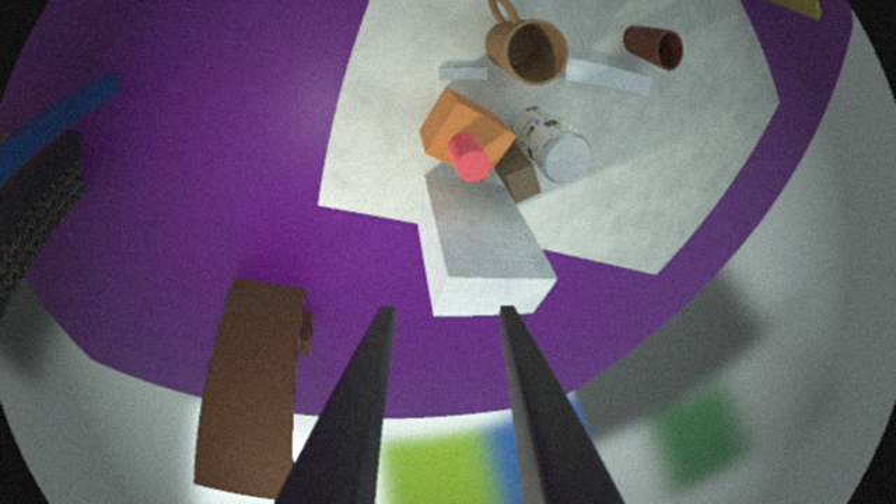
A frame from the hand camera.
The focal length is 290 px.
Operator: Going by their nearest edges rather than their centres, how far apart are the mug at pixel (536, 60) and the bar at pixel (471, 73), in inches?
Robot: 0.4 in.
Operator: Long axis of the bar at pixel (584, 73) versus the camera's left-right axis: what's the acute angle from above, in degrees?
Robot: 1 degree.
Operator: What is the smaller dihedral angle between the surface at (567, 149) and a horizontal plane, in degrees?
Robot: 0 degrees.
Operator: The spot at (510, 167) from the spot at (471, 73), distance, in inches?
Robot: 5.4 in.
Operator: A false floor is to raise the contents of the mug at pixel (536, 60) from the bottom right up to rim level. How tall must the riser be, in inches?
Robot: 3.3 in.
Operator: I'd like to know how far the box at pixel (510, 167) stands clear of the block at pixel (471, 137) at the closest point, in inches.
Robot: 0.5 in.
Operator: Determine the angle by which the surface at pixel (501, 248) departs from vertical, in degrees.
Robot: 0 degrees.
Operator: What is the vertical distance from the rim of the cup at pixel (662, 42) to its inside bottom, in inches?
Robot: 3.1 in.
